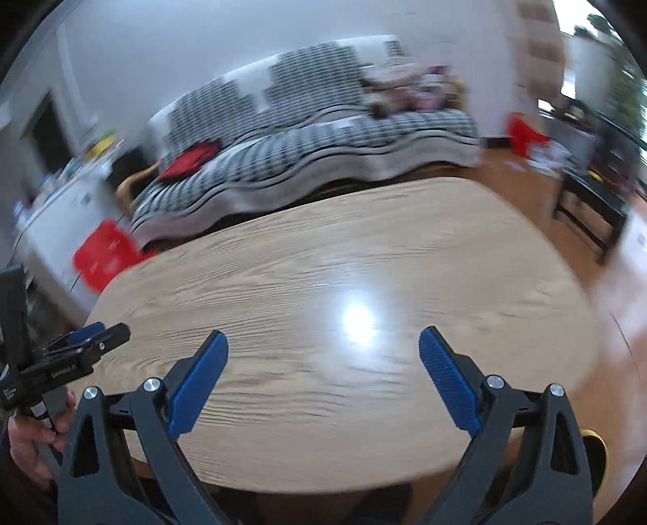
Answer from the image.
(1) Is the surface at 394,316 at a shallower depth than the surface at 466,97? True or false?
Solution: True.
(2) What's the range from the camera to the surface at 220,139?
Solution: 1176 millimetres.
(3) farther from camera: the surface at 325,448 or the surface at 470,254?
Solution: The surface at 470,254.
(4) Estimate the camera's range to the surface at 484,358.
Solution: 223 millimetres.
